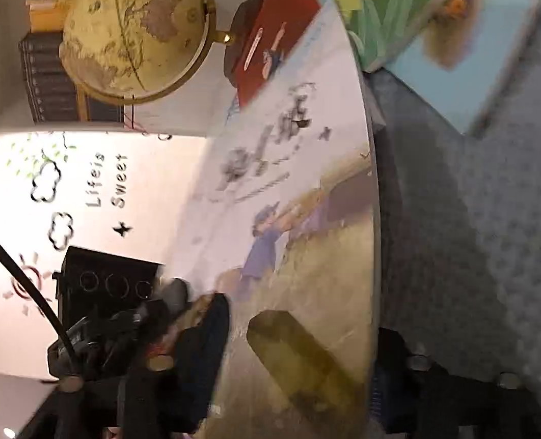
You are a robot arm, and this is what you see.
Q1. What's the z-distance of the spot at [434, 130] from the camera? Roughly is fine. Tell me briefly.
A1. From the viewpoint of this photo, the spot at [434, 130] is 10cm away.

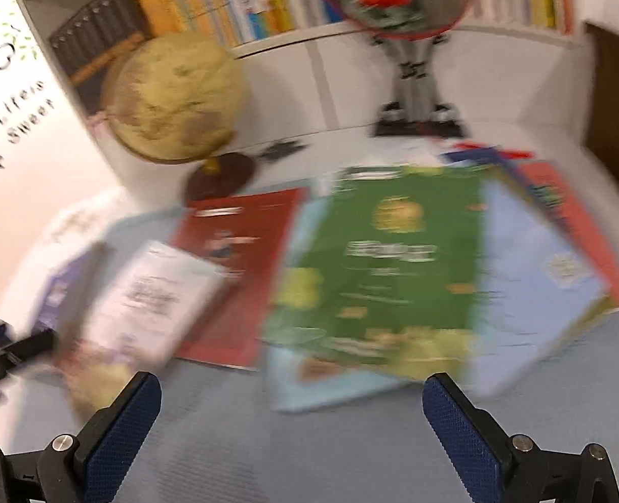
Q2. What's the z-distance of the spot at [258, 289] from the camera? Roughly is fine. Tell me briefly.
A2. From the viewpoint of this photo, the spot at [258, 289] is 29cm away.

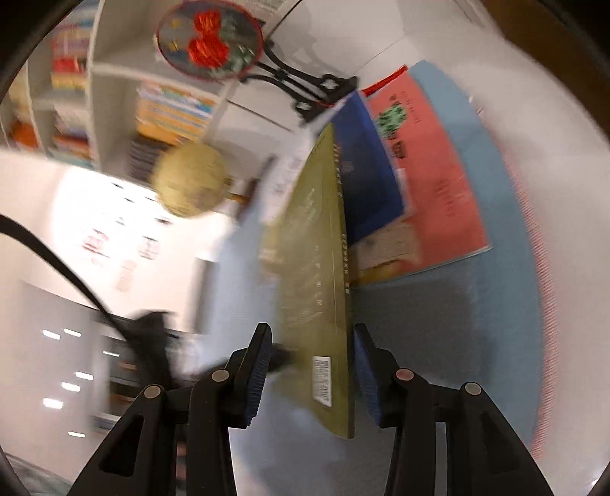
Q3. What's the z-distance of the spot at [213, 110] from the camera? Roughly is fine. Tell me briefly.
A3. From the viewpoint of this photo, the spot at [213, 110] is 44cm away.

